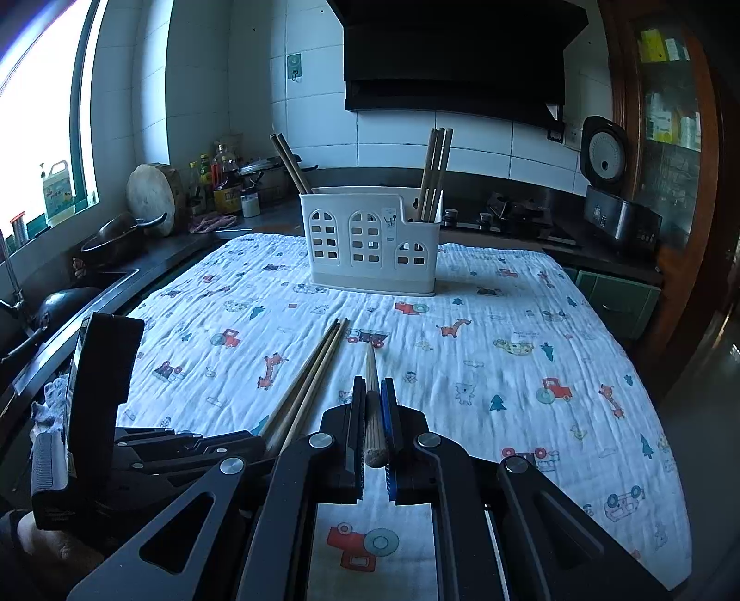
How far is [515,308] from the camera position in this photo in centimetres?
37.0

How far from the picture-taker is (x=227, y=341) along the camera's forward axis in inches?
12.70

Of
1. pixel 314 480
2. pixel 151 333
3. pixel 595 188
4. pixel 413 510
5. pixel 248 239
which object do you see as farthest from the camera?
pixel 595 188

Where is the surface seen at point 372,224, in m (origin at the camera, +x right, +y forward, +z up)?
(0.005, 0.357, 0.117)

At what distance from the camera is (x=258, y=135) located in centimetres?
109.3

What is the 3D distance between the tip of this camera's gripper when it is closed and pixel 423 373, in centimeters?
15.5

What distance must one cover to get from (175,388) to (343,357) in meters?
0.194

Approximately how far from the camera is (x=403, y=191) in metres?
0.381

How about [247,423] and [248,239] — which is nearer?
[247,423]

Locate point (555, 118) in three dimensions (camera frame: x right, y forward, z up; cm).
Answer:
(75.3, 75.3, 79.1)

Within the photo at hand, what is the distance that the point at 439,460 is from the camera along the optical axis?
0.070 metres

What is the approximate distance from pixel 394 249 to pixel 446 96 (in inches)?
36.32

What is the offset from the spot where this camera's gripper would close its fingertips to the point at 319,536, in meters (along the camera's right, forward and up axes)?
(-0.034, 0.016, -0.110)

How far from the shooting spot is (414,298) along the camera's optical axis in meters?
0.396

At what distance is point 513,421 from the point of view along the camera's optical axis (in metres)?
0.216

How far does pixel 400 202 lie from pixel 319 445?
0.317m

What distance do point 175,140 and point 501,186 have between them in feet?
4.457

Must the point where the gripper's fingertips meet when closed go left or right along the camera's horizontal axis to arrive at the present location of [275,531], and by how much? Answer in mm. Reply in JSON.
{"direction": "left", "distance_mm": 21}

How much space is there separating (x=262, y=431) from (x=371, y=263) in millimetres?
262

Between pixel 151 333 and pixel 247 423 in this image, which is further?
pixel 151 333

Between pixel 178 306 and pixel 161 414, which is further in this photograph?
pixel 178 306

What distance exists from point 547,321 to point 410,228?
22.8cm

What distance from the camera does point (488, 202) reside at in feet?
3.171

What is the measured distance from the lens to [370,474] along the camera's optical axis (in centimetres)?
18.7

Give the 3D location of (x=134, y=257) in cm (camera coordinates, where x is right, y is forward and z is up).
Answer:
(-76.8, 68.9, 18.8)

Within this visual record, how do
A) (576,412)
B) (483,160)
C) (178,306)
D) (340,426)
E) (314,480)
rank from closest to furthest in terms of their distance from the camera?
(314,480), (340,426), (576,412), (178,306), (483,160)

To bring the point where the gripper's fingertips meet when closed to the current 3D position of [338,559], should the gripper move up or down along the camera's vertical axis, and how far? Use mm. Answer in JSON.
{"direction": "down", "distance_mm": 119}
